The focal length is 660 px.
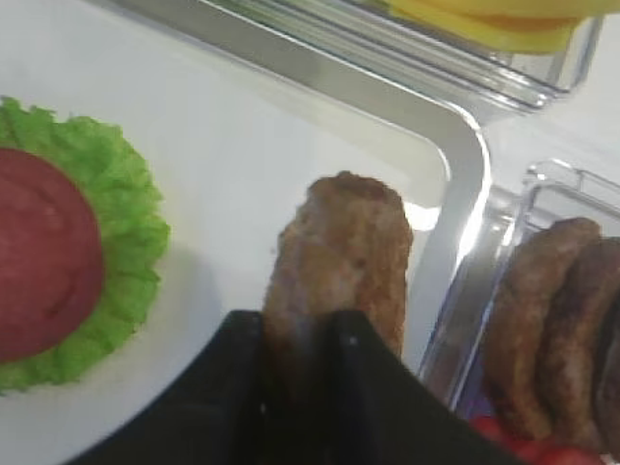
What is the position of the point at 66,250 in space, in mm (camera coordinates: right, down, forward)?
(-96, 7, 261)

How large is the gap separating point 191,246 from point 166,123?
0.186 feet

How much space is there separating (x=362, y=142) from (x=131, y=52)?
4.45 inches

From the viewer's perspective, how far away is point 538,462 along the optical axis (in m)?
0.27

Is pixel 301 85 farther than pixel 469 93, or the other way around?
pixel 301 85

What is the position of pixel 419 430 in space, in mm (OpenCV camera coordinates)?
(13, 23, 78)

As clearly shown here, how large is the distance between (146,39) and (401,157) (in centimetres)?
12.9

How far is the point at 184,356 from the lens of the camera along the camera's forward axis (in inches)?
11.43

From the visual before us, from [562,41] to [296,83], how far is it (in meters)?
0.12

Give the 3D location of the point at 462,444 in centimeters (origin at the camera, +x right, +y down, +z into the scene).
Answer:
(1.7, 2.4, 7.5)

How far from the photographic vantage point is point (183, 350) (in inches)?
11.43

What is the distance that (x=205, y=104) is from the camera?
300mm

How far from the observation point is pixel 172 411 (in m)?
0.08

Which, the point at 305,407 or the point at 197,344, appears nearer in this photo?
the point at 305,407

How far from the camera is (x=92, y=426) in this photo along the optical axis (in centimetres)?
28.3

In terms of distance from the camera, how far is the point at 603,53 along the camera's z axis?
12.94 inches

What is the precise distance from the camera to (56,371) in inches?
10.53

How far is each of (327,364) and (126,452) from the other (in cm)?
4.8

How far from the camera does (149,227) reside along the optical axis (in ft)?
0.90

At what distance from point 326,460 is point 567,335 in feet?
0.53

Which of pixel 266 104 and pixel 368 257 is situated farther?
pixel 266 104
